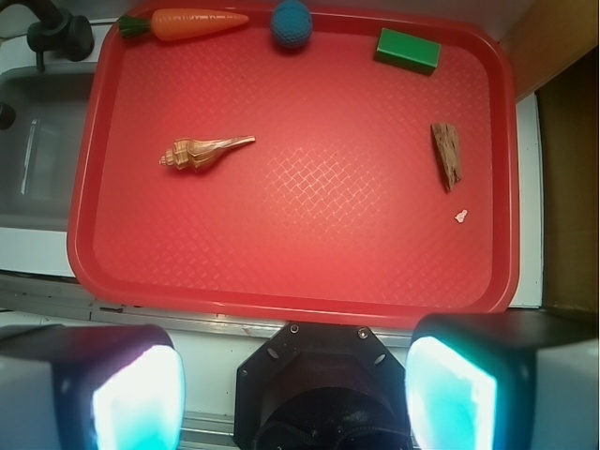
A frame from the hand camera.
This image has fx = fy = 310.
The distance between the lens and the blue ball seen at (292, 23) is 28.0 cm.
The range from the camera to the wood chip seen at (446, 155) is 27.6 cm.
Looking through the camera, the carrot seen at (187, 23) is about 29.7 cm away.
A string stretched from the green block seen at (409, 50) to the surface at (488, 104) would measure 9.7 cm.
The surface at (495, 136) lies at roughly 28.8 cm from the camera.
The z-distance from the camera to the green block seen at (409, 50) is 29.1 cm.
